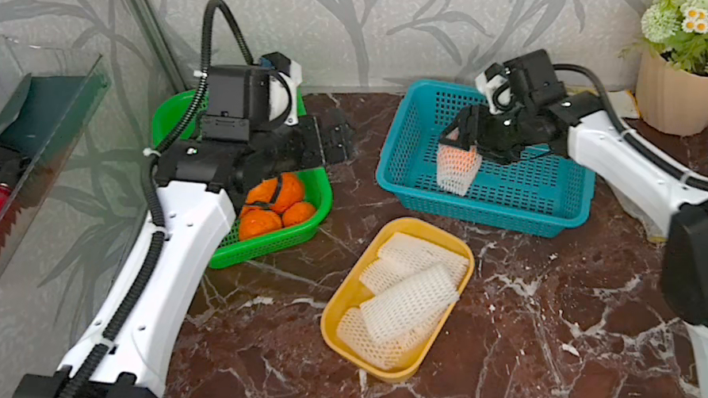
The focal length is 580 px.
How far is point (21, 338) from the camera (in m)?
0.807
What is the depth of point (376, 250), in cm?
93.0
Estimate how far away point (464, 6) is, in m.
1.118
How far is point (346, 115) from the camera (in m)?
1.190
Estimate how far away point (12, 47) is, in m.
0.770
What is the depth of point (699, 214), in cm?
55.6
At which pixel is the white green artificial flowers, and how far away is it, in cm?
(703, 24), 88.4 cm
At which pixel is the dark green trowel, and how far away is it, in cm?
(58, 112), 69.9 cm
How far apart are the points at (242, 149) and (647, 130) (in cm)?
85.2
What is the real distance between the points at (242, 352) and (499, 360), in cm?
38.8
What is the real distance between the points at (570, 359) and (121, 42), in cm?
93.4
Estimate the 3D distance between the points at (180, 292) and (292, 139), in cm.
25.7
